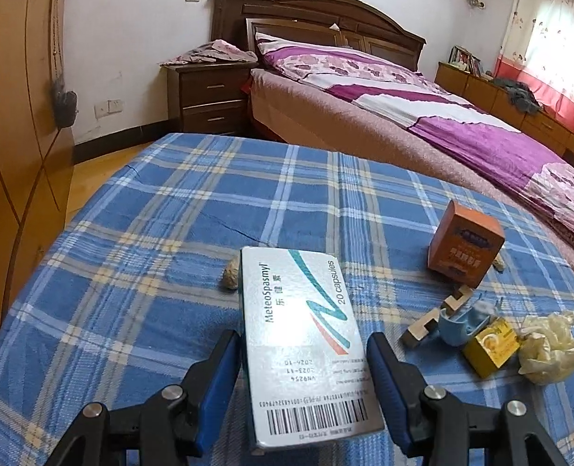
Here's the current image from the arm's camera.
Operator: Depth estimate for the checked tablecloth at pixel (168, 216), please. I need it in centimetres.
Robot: 21.7
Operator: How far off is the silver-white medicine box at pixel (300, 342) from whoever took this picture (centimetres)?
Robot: 10.3
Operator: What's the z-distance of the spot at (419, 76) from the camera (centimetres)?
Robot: 219.9
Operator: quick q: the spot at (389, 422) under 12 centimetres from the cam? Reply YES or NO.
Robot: YES.
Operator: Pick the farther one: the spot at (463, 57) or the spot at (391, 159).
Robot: spot at (463, 57)
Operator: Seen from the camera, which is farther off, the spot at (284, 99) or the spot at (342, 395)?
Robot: spot at (284, 99)
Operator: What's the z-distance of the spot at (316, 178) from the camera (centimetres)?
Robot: 28.9
